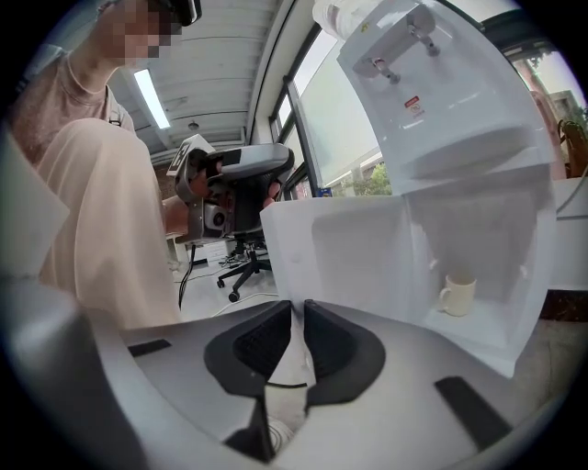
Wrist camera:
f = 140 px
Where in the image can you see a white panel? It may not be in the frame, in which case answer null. <344, 252>
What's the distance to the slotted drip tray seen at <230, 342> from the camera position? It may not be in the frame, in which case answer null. null
